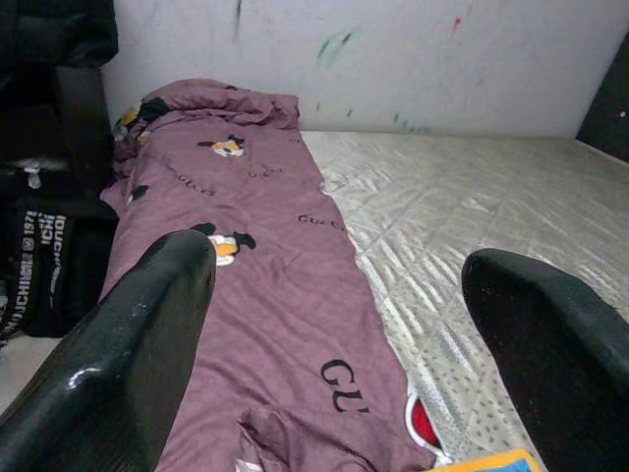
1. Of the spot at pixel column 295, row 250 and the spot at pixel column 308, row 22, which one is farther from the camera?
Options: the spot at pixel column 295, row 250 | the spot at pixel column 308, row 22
the spot at pixel column 308, row 22
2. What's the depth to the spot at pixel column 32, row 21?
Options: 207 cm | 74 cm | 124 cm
74 cm
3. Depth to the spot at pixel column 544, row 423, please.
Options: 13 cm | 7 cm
7 cm
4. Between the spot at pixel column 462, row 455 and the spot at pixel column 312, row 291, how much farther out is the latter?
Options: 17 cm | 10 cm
17 cm
